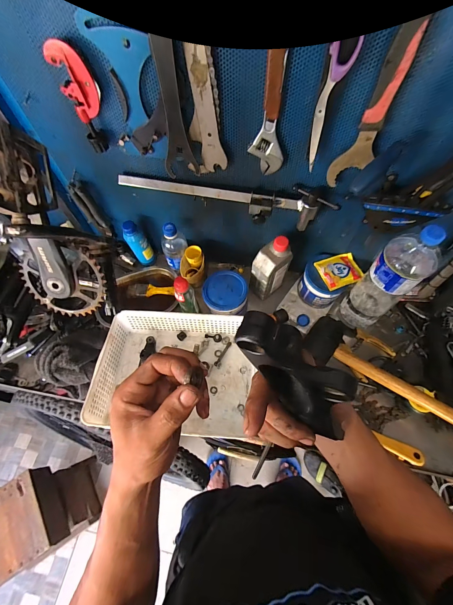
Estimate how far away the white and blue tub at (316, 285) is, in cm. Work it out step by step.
Edge pixels: (321, 253), (321, 308)
Real span across the line of sight ≈ 13.6 cm
Span in pixels = 308 - 253 = 55 px
Focal length ≈ 270 px
Depth = focal length × real span / span in pixels = 270 × 13.6 / 55 = 66.8 cm
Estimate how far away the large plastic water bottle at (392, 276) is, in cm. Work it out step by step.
Edge pixels: (341, 319), (445, 230)
Real span across the line of sight ≈ 27.9 cm
Span in pixels = √((445 - 341)² + (319 - 230)²) = 137 px
Depth = focal length × real span / span in pixels = 270 × 27.9 / 137 = 55.0 cm
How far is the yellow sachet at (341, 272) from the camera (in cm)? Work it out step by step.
Edge pixels: (320, 277), (357, 264)
Real span across the line of sight ≈ 9.2 cm
Span in pixels = √((357 - 320)² + (277 - 264)²) = 39 px
Depth = focal length × real span / span in pixels = 270 × 9.2 / 39 = 63.7 cm
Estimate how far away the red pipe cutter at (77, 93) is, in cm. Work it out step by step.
Edge pixels: (48, 39), (108, 148)
Real span across the line of sight ≈ 19.6 cm
Span in pixels = √((108 - 48)² + (148 - 39)²) = 124 px
Depth = focal length × real span / span in pixels = 270 × 19.6 / 124 = 42.7 cm
